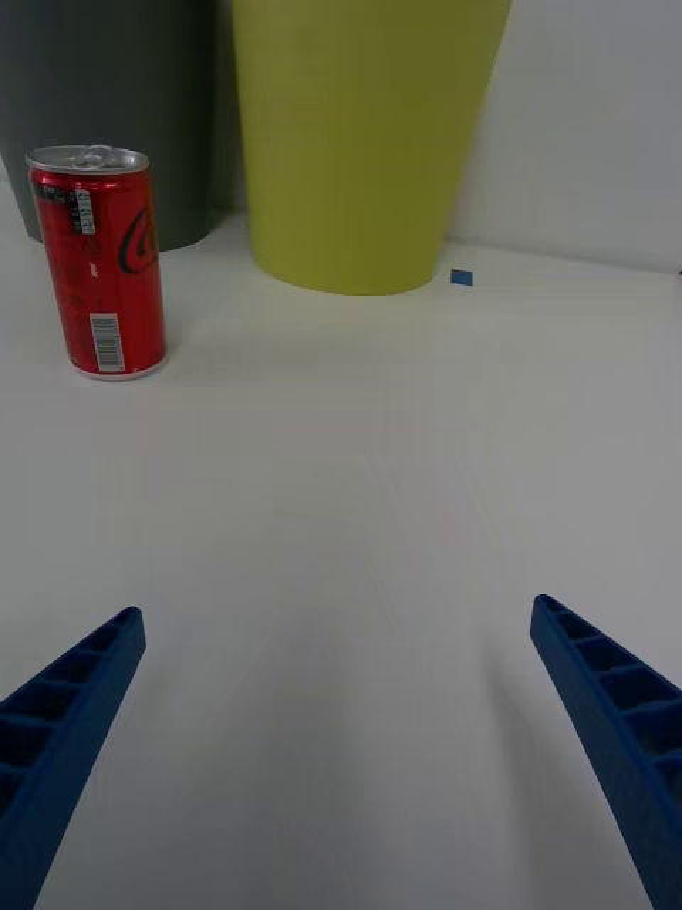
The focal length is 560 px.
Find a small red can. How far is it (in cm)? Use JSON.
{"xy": [98, 262], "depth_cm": 25.4}
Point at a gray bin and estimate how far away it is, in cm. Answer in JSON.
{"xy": [127, 127], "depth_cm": 39.5}
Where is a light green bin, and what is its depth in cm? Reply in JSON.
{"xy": [363, 135], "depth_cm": 35.3}
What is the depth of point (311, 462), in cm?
26.2
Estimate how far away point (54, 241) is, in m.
0.249
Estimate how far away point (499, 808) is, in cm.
15.1
